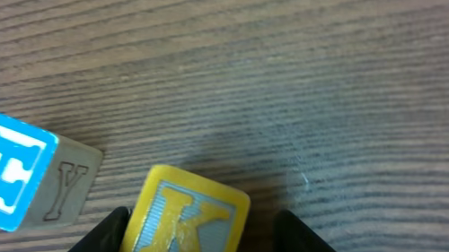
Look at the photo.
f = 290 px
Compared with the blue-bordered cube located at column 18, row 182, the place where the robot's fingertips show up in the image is lower.
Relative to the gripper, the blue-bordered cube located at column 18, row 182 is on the left.
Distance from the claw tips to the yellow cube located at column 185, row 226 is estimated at 2.3 centimetres.
